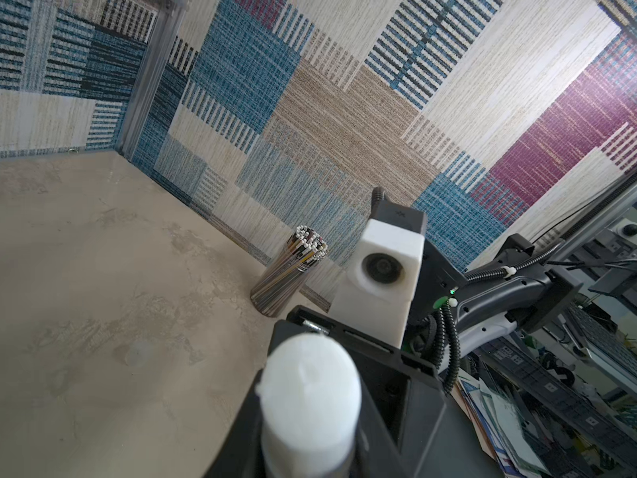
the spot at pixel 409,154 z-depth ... 0.63 m.
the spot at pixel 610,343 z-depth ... 0.63 m.
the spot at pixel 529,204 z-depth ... 0.63 m.
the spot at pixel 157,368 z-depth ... 0.37 m.
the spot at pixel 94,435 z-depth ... 0.29 m.
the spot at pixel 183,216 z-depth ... 0.64 m.
